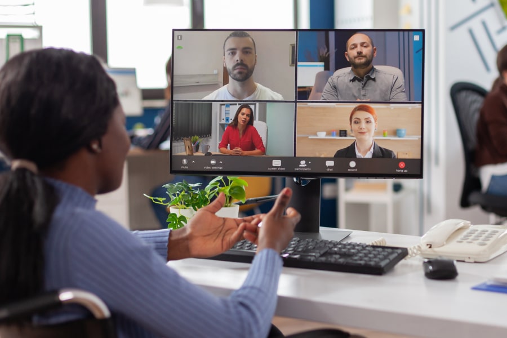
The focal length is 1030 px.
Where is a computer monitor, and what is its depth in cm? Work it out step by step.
Location: (293, 118)
Endpoints: (172, 102), (421, 112)
Apparent span = √((421 − 172)² + (112 − 102)²) = 249 px
Physical span ≈ 55.0 cm
Depth = focal length × physical span / apparent span = 1030 × 55.0 / 249 = 227.5 cm
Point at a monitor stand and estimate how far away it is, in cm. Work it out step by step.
Location: (311, 209)
Endpoints: (294, 177), (325, 239)
Apparent span = √((325 − 294)² + (239 − 177)²) = 69 px
Physical span ≈ 15.5 cm
Depth = focal length × physical span / apparent span = 1030 × 15.5 / 69 = 231.4 cm
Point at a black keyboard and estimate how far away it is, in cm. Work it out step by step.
Location: (327, 256)
Endpoints: (212, 257), (405, 256)
Apparent span = √((405 − 212)² + (257 − 256)²) = 193 px
Physical span ≈ 37.4 cm
Depth = focal length × physical span / apparent span = 1030 × 37.4 / 193 = 199.6 cm
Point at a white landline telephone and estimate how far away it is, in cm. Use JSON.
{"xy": [465, 240], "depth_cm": 207.9}
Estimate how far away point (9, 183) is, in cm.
159.5
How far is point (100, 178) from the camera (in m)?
1.710
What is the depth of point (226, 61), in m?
2.302
